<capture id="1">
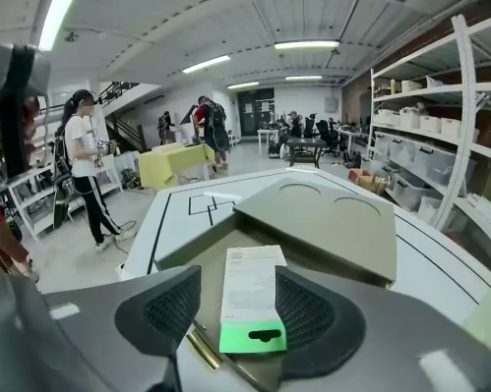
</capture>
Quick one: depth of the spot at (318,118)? 5022 mm
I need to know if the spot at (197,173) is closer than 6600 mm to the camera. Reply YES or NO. YES
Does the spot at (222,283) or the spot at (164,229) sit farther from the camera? the spot at (164,229)
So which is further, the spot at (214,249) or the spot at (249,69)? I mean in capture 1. the spot at (249,69)
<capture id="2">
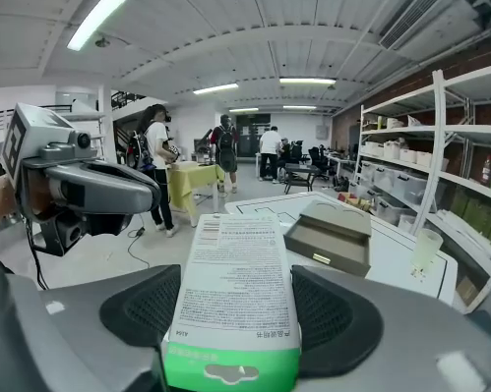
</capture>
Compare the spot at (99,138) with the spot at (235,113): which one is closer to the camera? the spot at (99,138)
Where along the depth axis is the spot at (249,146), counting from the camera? 5442 mm
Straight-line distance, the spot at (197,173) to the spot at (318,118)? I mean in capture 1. 4949 mm
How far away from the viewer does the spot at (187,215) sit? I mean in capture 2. 2172 mm
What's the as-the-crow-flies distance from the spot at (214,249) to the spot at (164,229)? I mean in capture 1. 131 mm
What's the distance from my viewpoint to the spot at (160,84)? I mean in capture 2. 3047 mm
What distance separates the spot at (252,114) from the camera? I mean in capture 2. 5117 mm
